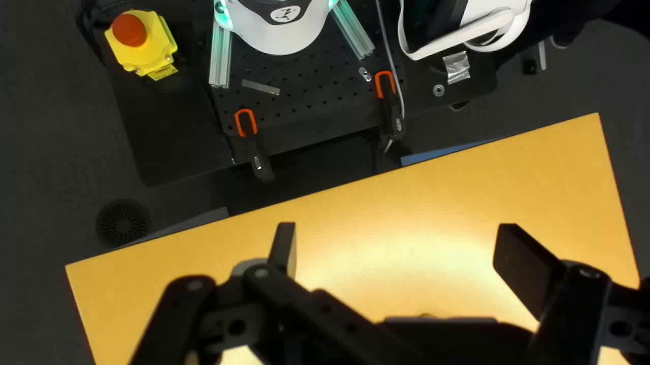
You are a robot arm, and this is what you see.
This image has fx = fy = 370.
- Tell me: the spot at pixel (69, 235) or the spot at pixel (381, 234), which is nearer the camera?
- the spot at pixel (381, 234)
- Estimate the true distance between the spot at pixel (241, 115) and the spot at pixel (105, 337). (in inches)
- about 16.3 in
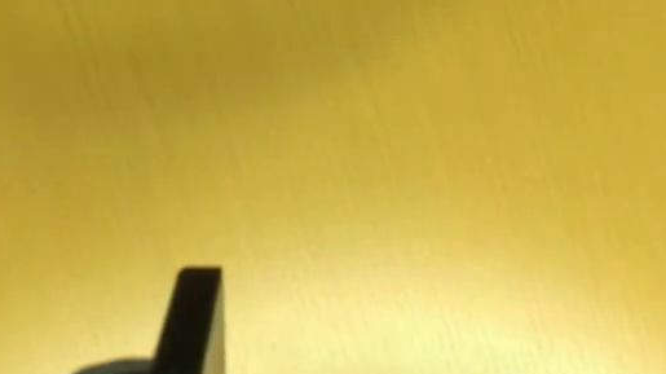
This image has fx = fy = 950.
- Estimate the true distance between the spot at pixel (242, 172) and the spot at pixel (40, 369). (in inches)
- about 5.2 in
